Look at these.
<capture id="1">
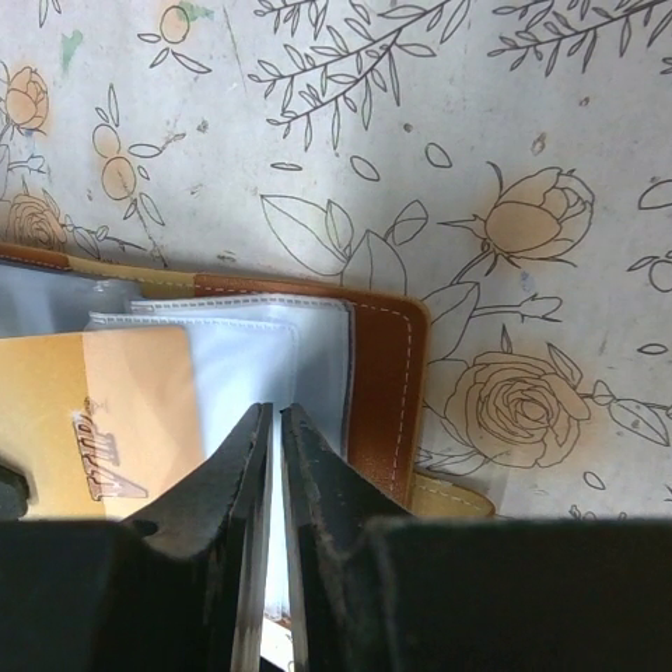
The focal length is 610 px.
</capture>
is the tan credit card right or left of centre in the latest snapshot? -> Left.
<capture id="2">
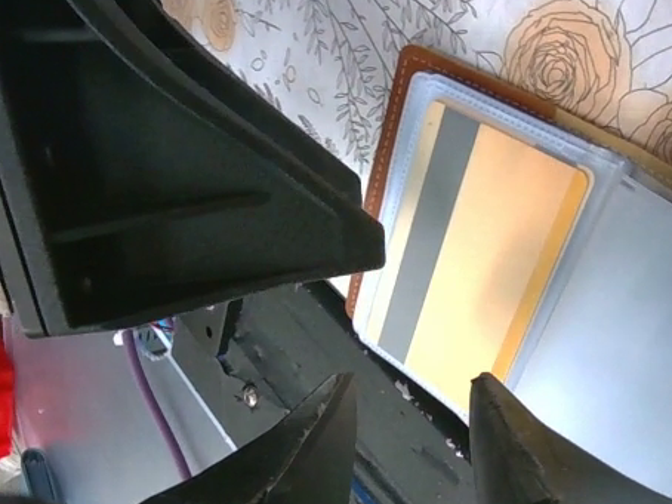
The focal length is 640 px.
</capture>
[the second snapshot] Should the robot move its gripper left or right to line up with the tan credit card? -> Right.
